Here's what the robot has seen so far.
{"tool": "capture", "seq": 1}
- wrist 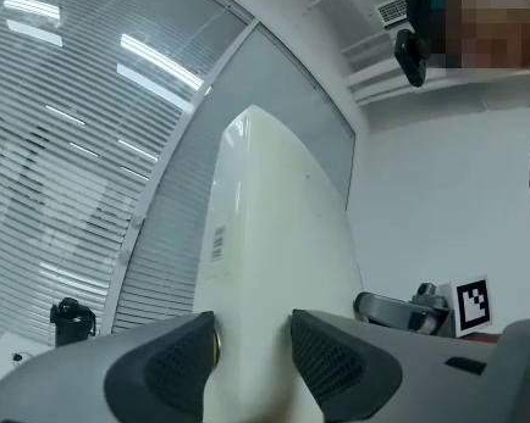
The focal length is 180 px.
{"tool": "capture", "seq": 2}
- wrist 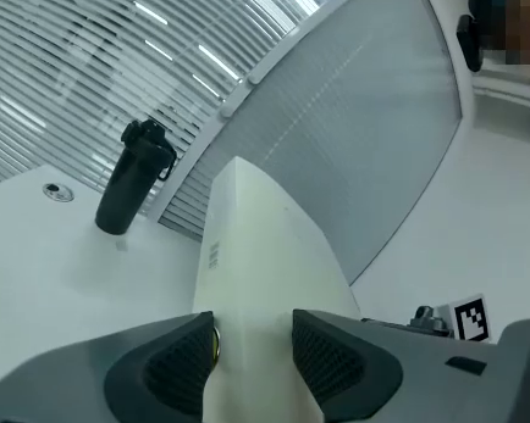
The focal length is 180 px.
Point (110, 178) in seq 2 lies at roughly 26.4 cm from the camera.
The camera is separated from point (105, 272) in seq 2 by 20.4 cm.
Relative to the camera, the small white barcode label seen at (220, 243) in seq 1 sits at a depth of 11.3 cm.
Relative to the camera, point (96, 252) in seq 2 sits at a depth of 22.1 cm.
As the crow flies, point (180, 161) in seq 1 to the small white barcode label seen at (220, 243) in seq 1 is 53.0 cm.
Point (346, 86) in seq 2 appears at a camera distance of 50.8 cm.
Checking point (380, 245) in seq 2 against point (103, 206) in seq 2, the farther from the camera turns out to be point (380, 245) in seq 2.
